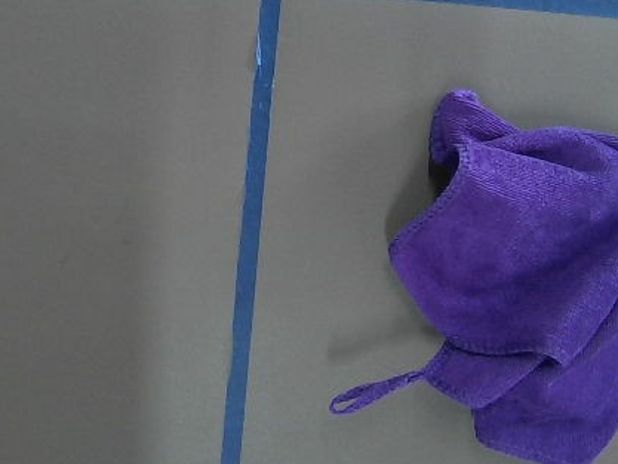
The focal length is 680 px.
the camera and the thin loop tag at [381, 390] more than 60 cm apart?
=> nope
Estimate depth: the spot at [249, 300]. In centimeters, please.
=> 35.6 cm
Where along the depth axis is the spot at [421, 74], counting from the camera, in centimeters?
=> 34.7 cm
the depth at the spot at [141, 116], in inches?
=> 13.3 in
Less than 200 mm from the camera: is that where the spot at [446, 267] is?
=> nope
